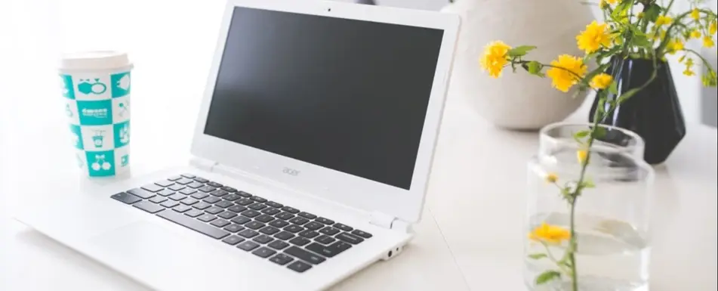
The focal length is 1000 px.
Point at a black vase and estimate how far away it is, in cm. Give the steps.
Position in the image: (647, 106)
Opposite edges: (625, 59), (667, 157)
Apparent size = sqrt((667 - 625)^2 + (157 - 59)^2) = 107 px
Real size ≈ 13.0 cm
Depth = focal length * real size / apparent size = 1000 * 13.0 / 107 = 121.5 cm
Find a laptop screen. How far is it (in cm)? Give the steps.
Position in the image: (327, 91)
Opposite edges: (218, 73), (426, 105)
Apparent size = sqrt((426 - 218)^2 + (105 - 73)^2) = 210 px
Real size ≈ 24.6 cm
Depth = focal length * real size / apparent size = 1000 * 24.6 / 210 = 117.1 cm
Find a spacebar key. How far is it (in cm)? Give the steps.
Position in the image: (192, 224)
Opposite edges: (159, 212), (226, 236)
Apparent size = sqrt((226 - 159)^2 + (236 - 212)^2) = 71 px
Real size ≈ 7.6 cm
Depth = focal length * real size / apparent size = 1000 * 7.6 / 71 = 107.0 cm
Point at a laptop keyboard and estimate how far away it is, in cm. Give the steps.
Position in the image: (244, 221)
Opposite edges: (111, 196), (369, 237)
Apparent size = sqrt((369 - 111)^2 + (237 - 196)^2) = 261 px
Real size ≈ 28.3 cm
Depth = focal length * real size / apparent size = 1000 * 28.3 / 261 = 108.4 cm
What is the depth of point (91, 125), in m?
1.216
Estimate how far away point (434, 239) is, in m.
1.077
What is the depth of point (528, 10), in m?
1.308
